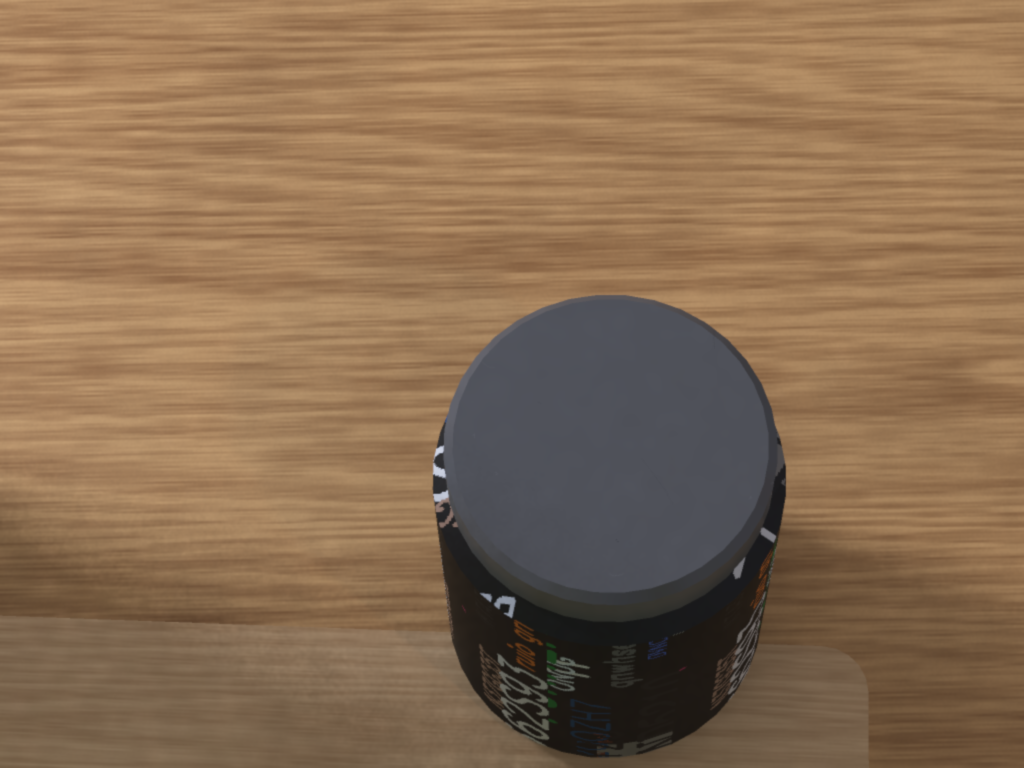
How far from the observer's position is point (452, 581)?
2.080 ft

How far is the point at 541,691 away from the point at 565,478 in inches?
2.71

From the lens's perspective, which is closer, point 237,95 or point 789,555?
point 789,555

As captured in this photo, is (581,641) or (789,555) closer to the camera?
(581,641)

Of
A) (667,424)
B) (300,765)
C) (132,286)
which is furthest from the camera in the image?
(132,286)

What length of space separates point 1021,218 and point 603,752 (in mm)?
183

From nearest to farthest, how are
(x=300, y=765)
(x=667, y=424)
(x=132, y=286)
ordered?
(x=667, y=424), (x=300, y=765), (x=132, y=286)

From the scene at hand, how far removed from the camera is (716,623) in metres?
0.615

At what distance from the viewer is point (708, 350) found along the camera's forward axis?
609 mm

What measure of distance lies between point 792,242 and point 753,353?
3.3 centimetres

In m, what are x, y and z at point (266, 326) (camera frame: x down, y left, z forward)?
(-0.015, 0.063, 0.738)

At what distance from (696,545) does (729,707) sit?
0.114 metres

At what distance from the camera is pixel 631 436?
0.602 metres

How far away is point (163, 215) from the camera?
75.1 cm

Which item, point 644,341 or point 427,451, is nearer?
point 644,341

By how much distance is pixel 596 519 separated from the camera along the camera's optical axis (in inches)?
23.42

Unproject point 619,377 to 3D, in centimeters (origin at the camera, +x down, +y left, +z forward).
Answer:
(-0.1, -2.3, 60.7)

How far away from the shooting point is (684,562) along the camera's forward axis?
59.1cm

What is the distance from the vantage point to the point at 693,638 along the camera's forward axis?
2.016ft

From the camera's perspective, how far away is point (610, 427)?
1.978 ft

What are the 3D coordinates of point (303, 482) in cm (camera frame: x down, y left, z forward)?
(2.5, 5.2, 72.1)

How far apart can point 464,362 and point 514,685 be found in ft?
0.359

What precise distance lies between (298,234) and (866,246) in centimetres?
14.8
